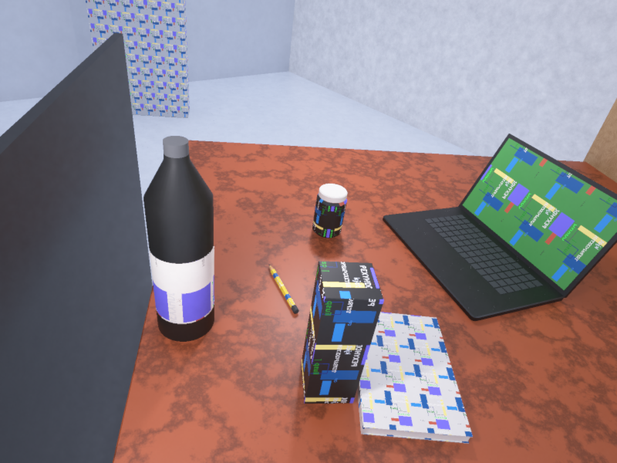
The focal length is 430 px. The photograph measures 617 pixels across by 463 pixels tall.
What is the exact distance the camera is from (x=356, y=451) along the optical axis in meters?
0.549

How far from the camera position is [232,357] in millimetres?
645

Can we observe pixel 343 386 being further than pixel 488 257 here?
No

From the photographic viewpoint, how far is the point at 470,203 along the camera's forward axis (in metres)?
1.065

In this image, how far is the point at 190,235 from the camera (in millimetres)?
551

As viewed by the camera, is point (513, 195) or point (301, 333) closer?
point (301, 333)

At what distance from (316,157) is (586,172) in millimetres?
909

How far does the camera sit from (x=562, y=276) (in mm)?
851

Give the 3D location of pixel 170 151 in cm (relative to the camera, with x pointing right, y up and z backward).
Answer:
(-16.4, 9.5, -50.9)

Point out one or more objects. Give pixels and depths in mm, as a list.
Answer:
- box [339,330]: 514 mm
- book [410,383]: 624 mm
- bottle [180,245]: 553 mm
- laptop [514,234]: 953 mm

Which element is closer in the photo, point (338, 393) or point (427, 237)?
point (338, 393)

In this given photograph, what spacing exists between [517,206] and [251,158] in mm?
692

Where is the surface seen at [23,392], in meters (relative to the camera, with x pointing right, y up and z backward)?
(-0.390, -0.220, -0.587)

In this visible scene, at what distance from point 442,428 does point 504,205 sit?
591 mm

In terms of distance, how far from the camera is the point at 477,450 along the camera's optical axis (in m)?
0.570

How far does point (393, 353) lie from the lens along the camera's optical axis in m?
0.667

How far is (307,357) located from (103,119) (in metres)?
0.698

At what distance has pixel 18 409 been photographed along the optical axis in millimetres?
574
